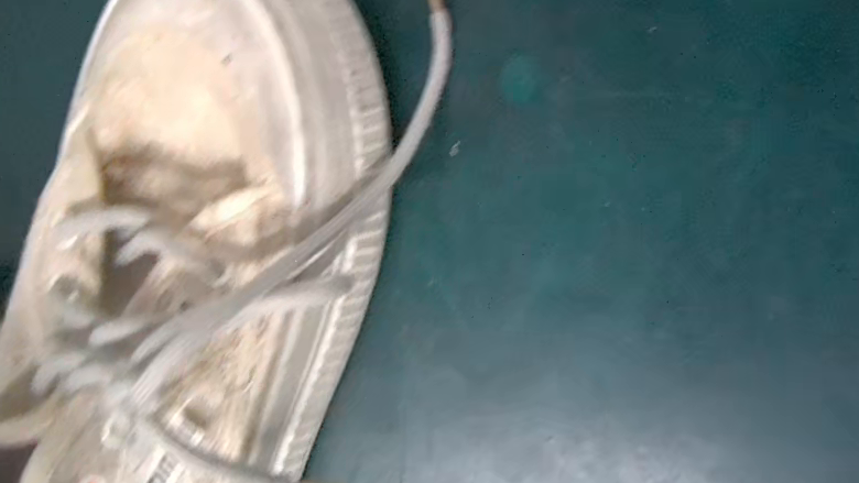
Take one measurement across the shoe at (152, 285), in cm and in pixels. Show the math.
True size: about 10.5 cm
Endpoints: (23, 251), (353, 339)
Size in pixels = sqrt((353 - 23)^2 + (339 - 251)^2) = 342 px
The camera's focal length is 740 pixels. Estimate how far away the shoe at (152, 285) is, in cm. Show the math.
Distance from the camera = focal length * true size / size in pixels = 740 * 10.5 / 342 = 22.7 cm
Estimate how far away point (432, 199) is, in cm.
24.4
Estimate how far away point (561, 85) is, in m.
0.231
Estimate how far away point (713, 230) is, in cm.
21.7
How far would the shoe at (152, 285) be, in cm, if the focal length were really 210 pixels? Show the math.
Distance from the camera = focal length * true size / size in pixels = 210 * 10.5 / 342 = 6.4 cm
